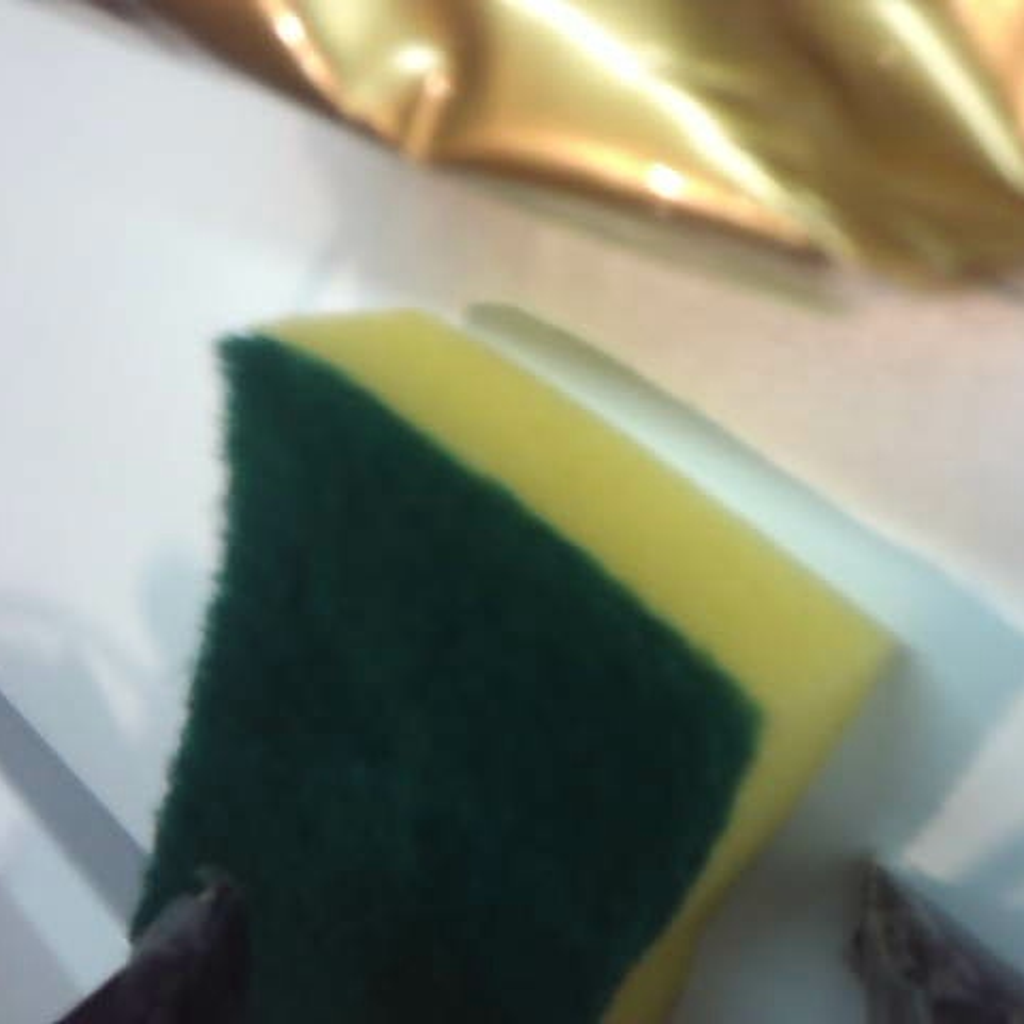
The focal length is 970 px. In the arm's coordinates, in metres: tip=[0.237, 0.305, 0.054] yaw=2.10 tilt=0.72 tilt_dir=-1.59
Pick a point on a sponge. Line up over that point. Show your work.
Sponge: at (449, 707)
Going straight down, the gripper lands at: (559, 886)
Error right in the picture ≈ -0.013 m
Error up in the picture ≈ 0.016 m
Picture right, in the arm's axes = (cos(yaw), sin(yaw)) = (cos(2.10), sin(2.10)) = (-0.505, 0.863)
Picture up, in the arm's axes = (-sin(yaw), cos(yaw)) = (-0.863, -0.505)
Move = error right * picture right + error up * picture up = -0.013 * (-0.505, 0.863) + 0.016 * (-0.863, -0.505) = (-0.007, -0.019) m
Goal = tip + move = (0.237, 0.305) + (-0.007, -0.019) = (0.230, 0.286) m
Distance to move = sqrt((-0.007)^2 + (-0.019)^2) = 0.02025 m
Already lined up (within 0.02 m)? 0.02025 >= 0.02, so no
